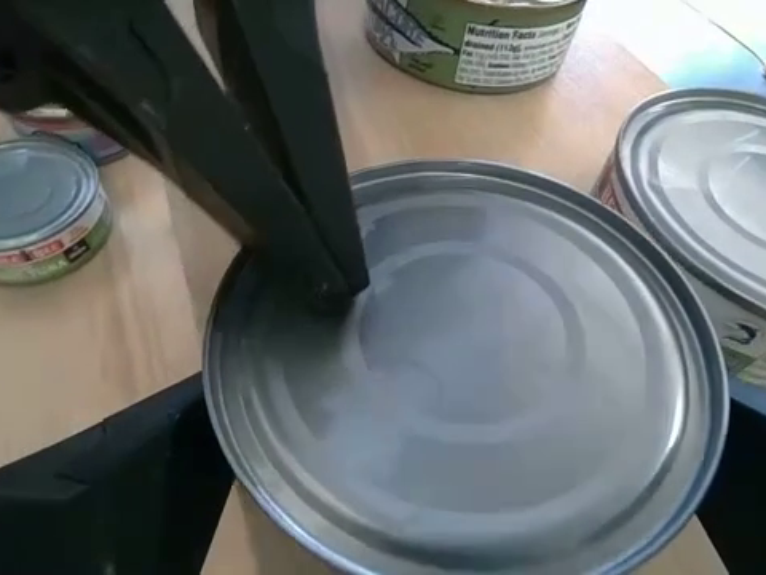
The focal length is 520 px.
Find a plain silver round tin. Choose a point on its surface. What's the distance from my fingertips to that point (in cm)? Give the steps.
Where the fingertips would meet: at (457, 377), depth ≈ 10.9 cm
Plain silver round tin: at (461, 360), depth ≈ 9.0 cm
Forward = object depth - fingertip depth = 9.0 - 10.9 = -1.9 cm
Right of the fingertips ≈ -0.1 cm
Down from the fingertips ≈ -0.6 cm
Straight-line distance = √(forward² + right² + down²) = √((-1.9)² + (-0.1)² + (-0.6)²) = 2.0 cm
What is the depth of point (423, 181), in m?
0.11
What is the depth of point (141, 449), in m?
0.07
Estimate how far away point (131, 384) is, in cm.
26.0
